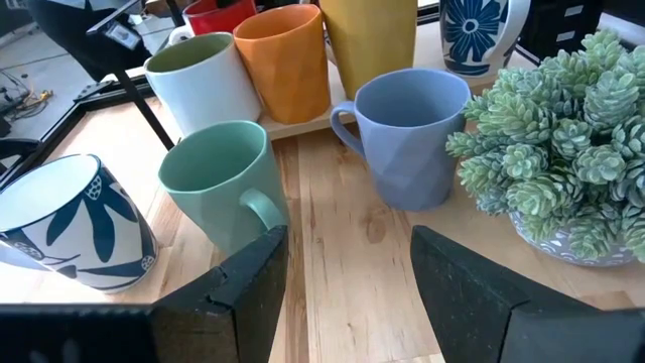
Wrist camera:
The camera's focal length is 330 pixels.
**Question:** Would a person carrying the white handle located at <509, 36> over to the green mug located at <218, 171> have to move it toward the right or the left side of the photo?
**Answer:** left

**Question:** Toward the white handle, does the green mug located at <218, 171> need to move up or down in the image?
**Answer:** up

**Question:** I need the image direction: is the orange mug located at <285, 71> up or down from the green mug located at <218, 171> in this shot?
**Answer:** up

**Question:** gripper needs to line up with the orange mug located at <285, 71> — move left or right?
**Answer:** left

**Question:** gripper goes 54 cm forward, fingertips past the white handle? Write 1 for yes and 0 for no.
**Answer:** 1

